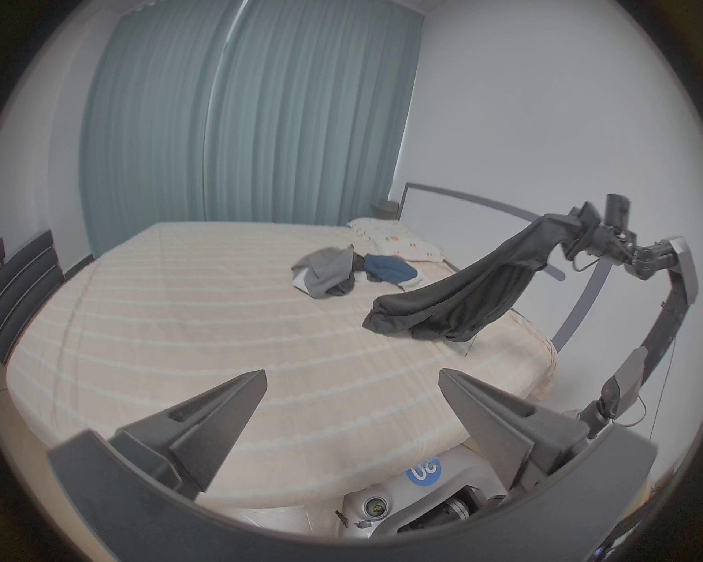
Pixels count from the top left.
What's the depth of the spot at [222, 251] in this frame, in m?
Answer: Depth: 0.761m.
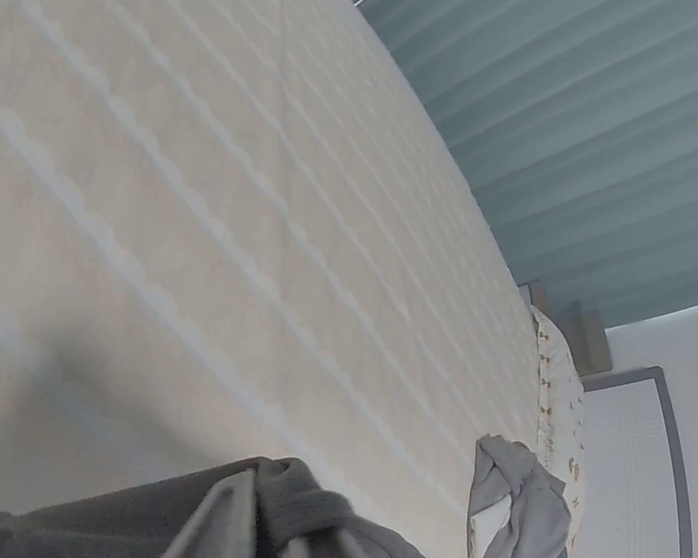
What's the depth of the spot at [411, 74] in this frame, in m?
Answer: Depth: 1.210m.
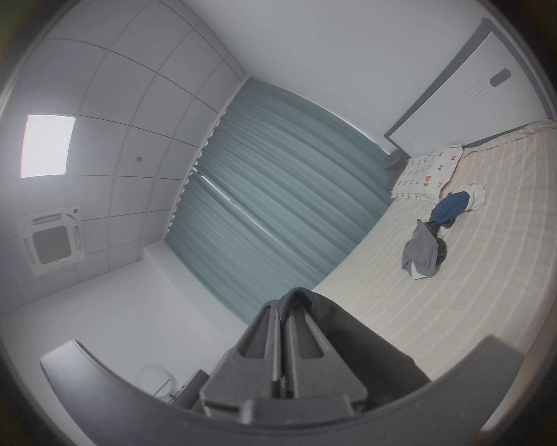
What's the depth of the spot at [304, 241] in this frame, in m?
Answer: Depth: 1.842m.
